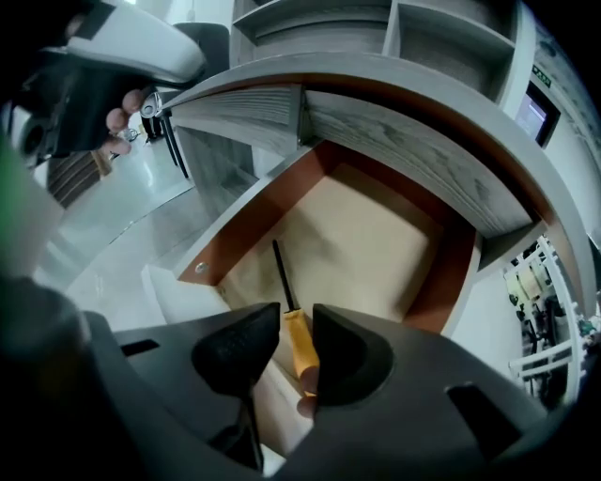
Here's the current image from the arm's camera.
Can you tell how much farther the camera is from the open drawer near (x=376, y=235) than from the point at (x=348, y=128)? [centimetres] Leave out the unit.
Answer: 4.7
I'd like the distance from the camera to the point at (x=234, y=134). [centimetres] Leave out the unit.
Answer: 17.8
What's the straight distance from the open drawer near (x=376, y=235) over to the point at (x=342, y=324)? [centimetres] Leave out the unit.
Answer: 11.4
What's the distance from my viewpoint to the point at (x=329, y=240)? [centimetres] Leave out the unit.
Answer: 15.5
Which sits closer to the camera, the point at (x=342, y=324) or the point at (x=196, y=270), in this frame?
Answer: point at (x=342, y=324)
